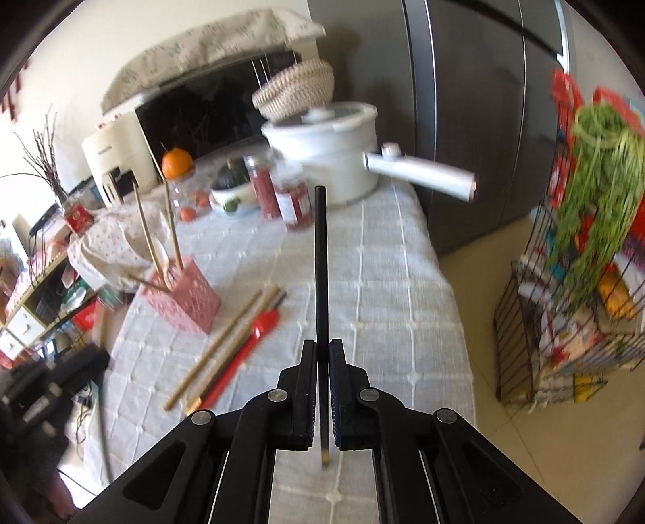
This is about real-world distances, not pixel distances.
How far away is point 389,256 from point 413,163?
0.171m

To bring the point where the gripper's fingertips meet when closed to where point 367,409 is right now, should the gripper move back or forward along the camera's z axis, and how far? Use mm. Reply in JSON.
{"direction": "back", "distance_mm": 58}

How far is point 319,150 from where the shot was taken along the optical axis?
388mm

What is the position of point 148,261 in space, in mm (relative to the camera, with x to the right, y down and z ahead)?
(-588, -73, 679)

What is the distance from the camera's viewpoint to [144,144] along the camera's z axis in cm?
52.6

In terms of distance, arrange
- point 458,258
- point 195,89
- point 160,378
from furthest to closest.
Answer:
1. point 458,258
2. point 195,89
3. point 160,378

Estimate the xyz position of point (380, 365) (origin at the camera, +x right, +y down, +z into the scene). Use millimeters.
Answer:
(65, 95, 274)

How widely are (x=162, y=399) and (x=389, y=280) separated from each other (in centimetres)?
38.0

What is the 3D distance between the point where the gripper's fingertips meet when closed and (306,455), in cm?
16.9

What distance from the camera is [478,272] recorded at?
2.296 ft

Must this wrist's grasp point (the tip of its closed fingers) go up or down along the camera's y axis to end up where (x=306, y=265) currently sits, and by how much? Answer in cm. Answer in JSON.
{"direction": "up", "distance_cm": 6.6}

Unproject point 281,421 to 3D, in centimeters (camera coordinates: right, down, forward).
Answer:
(-1.3, 4.3, 6.8)

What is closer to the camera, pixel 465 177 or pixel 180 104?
pixel 465 177

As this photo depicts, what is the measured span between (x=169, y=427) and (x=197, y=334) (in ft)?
0.502

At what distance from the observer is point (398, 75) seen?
0.406 m

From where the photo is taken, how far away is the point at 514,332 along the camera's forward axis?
40.4cm

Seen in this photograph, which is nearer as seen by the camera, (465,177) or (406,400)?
(406,400)

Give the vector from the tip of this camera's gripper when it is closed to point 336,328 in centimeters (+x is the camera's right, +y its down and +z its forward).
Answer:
(1.4, 2.1, 19.0)

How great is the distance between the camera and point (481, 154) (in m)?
0.497

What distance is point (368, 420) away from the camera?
6.9cm

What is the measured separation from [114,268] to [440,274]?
37.09 inches

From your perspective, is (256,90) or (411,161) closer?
(411,161)

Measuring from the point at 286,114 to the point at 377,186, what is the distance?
25.2 centimetres

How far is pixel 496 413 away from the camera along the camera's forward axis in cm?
42.8

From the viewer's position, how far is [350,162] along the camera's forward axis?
41.5cm

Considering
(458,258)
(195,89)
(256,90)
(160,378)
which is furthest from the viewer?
(458,258)

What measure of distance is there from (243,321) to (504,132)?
0.806m
